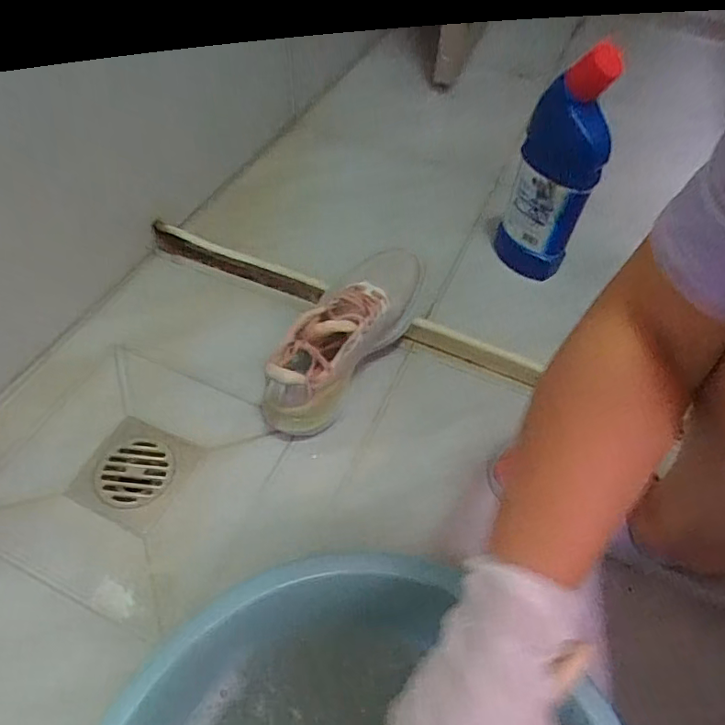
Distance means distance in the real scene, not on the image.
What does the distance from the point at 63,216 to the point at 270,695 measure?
547 mm

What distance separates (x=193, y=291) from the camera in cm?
71.0

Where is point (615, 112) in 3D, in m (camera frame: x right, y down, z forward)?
(0.283, -0.280, 0.603)

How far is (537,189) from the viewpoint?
680 mm

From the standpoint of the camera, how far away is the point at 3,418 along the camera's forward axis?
1.956 feet

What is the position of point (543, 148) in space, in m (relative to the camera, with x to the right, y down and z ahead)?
(0.224, -0.265, 0.666)

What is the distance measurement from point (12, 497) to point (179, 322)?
264 millimetres

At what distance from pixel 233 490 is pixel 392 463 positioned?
16.9 cm

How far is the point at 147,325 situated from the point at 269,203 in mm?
390

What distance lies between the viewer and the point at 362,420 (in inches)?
23.99

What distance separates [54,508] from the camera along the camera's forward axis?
52.7cm

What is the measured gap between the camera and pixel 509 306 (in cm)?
76.2

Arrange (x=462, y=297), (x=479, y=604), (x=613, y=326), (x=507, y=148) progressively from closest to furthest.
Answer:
(x=479, y=604) < (x=613, y=326) < (x=462, y=297) < (x=507, y=148)

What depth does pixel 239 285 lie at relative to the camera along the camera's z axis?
2.379ft

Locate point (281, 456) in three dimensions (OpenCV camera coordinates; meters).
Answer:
(-0.086, 0.100, 0.572)

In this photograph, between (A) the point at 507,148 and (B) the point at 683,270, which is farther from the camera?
(A) the point at 507,148

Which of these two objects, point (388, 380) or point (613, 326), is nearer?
point (613, 326)

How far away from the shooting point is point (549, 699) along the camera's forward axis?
0.251 metres

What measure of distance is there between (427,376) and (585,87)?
353 mm

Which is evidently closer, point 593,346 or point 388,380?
point 593,346

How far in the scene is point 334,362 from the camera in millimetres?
542

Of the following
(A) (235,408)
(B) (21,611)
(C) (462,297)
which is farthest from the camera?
(C) (462,297)

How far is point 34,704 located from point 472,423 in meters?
0.479
